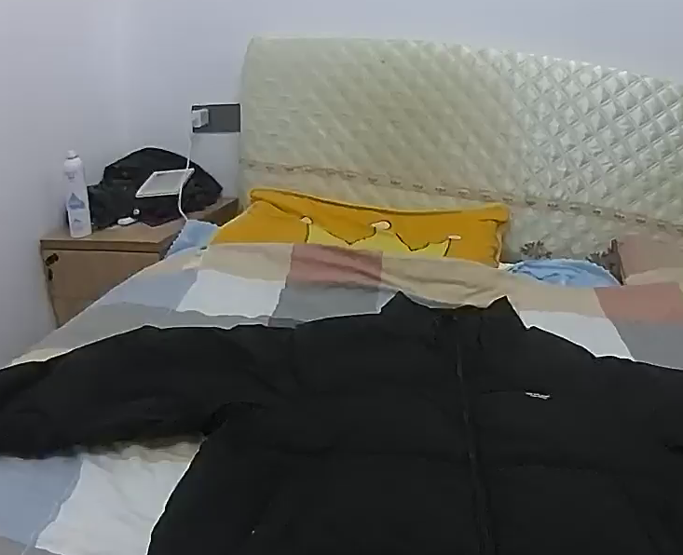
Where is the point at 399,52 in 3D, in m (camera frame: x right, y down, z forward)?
(0.131, -0.562, 1.333)

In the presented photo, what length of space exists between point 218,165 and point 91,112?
0.428 meters

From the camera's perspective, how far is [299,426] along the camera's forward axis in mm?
621

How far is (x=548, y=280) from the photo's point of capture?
1.170 meters

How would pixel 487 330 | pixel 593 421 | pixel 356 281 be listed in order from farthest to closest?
pixel 356 281, pixel 487 330, pixel 593 421

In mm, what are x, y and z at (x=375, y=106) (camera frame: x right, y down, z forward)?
(79, -430, 1383)

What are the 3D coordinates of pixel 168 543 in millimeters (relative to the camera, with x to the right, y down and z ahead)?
(-146, 211, 418)

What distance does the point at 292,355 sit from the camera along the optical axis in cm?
75.1

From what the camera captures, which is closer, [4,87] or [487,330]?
[487,330]

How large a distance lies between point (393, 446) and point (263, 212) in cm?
84.7

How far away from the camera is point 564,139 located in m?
1.278

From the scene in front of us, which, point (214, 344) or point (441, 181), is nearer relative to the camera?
point (214, 344)

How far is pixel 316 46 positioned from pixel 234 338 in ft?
3.068

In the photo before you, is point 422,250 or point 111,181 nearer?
point 422,250

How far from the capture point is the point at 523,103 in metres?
1.283

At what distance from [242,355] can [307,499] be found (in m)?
0.262

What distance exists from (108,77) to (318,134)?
0.716m

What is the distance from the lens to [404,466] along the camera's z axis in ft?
1.840

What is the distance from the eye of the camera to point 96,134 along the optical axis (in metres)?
1.595

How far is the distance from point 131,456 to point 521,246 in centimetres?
106.4

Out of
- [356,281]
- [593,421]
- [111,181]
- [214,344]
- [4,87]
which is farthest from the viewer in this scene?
[111,181]

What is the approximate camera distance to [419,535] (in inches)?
17.87

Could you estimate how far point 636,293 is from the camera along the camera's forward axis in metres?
1.065
